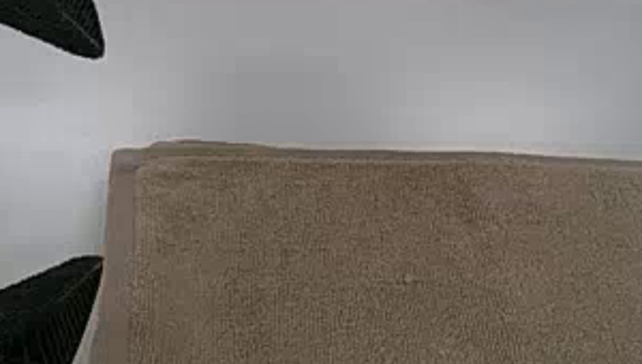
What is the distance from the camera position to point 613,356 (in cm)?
25.2

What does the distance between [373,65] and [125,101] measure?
17.7cm

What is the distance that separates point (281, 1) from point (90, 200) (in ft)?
0.705

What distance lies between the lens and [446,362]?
23.6cm

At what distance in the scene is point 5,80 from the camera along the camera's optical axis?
0.947ft

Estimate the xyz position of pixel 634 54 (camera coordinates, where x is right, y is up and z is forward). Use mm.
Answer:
(248, 102, 385)

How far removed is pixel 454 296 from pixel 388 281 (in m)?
0.035

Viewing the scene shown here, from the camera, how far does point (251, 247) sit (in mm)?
255

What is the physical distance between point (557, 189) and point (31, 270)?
1.018 feet

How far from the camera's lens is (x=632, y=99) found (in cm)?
35.7

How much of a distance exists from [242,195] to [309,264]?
0.183 feet

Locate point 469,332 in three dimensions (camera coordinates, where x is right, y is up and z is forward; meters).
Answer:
(0.074, -0.076, 0.245)

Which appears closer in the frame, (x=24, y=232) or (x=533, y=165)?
(x=24, y=232)

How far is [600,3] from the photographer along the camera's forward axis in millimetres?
416

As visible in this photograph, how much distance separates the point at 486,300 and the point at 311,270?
93mm

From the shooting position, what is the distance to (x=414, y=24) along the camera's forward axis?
37.0 centimetres

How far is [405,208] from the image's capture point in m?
0.282

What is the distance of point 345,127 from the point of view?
30.7 cm

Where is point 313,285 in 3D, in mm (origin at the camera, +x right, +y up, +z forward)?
(-5, -55, 248)

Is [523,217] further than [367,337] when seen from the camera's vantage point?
Yes

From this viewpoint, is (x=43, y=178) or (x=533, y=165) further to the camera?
(x=533, y=165)
